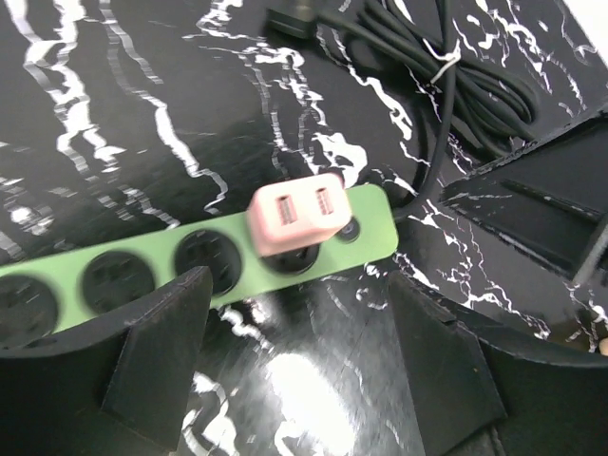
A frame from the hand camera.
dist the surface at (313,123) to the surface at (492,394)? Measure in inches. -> Approx. 8.4 in
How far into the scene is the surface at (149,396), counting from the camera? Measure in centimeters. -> Approx. 9.0 cm
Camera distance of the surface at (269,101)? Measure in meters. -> Approx. 0.246 m
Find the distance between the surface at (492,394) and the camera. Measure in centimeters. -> Approx. 6.8 cm
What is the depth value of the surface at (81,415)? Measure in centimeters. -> Approx. 6.4 cm
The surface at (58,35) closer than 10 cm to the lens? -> No
